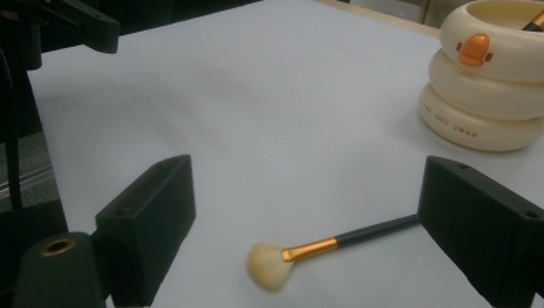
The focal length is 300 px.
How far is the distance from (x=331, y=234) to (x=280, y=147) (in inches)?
3.77

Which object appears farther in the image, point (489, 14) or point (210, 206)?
point (489, 14)

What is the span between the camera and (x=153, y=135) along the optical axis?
290mm

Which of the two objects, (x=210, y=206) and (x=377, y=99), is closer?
(x=210, y=206)

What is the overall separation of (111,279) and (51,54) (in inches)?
19.87

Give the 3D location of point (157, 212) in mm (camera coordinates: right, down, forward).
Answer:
(-28, 14, 75)

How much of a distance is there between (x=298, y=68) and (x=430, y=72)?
0.547ft

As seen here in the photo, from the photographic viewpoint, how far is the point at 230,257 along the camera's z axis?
0.191 meters

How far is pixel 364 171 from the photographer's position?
0.789ft

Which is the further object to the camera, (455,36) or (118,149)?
(118,149)

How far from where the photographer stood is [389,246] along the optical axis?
0.619ft

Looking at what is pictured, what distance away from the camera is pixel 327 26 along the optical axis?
1.575ft

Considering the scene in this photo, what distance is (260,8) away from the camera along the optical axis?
22.04 inches

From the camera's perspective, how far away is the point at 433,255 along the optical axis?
183mm

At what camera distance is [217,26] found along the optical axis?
497 millimetres

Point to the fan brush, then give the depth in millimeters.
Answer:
(316, 249), 183 millimeters

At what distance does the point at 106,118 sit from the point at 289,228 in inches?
9.17

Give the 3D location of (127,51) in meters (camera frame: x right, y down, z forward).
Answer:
(-0.213, -0.151, 0.439)
